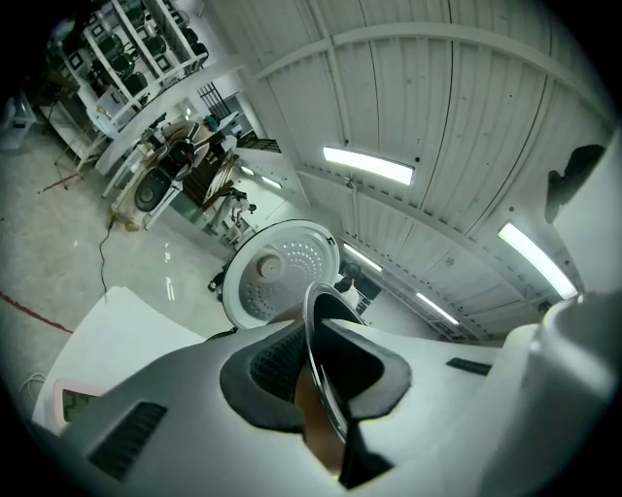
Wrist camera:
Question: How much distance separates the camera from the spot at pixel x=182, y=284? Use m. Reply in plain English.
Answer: The estimated depth of the spot at pixel x=182, y=284 from the camera is 1.40 meters.

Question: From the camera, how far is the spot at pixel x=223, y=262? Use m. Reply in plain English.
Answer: The range from the camera to the spot at pixel x=223, y=262 is 2.98 meters.

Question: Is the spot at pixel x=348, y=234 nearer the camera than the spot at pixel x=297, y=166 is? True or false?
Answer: False

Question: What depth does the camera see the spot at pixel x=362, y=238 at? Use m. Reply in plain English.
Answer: The range from the camera to the spot at pixel x=362, y=238 is 3.85 meters.

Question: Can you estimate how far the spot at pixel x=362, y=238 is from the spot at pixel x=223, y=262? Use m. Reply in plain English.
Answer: Straight-line distance, the spot at pixel x=223, y=262 to the spot at pixel x=362, y=238: 3.49 meters.

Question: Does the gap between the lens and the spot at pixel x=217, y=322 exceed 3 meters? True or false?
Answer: False

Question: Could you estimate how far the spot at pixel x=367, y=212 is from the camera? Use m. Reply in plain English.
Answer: The picture puts the spot at pixel x=367, y=212 at a depth of 2.87 meters.

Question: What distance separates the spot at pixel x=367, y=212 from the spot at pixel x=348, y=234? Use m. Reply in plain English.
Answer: In the real scene, the spot at pixel x=367, y=212 and the spot at pixel x=348, y=234 are separated by 1.37 meters, point to point.

